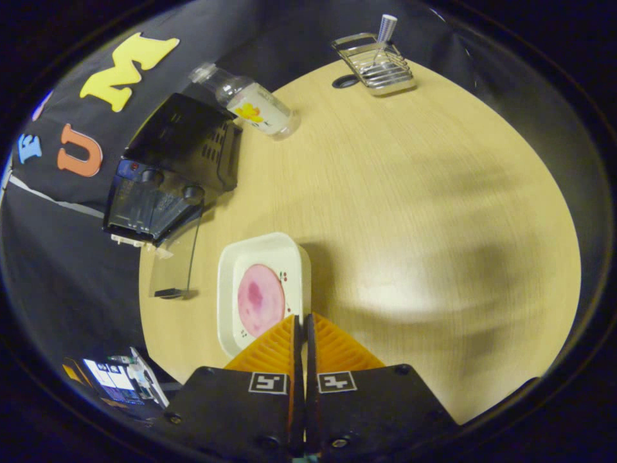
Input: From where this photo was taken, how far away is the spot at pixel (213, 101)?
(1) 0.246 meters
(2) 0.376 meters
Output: 2
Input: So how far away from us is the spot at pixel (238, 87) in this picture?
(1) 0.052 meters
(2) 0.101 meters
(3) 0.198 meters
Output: 3
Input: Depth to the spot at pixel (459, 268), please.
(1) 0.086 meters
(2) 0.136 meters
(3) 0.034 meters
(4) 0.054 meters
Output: 2
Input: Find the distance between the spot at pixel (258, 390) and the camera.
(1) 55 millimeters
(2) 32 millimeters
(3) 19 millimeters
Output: 1
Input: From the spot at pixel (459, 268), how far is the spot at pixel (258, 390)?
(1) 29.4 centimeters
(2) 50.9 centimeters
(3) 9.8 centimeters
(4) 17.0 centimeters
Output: 4
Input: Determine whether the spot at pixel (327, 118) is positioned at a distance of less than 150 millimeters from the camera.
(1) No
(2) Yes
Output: 1
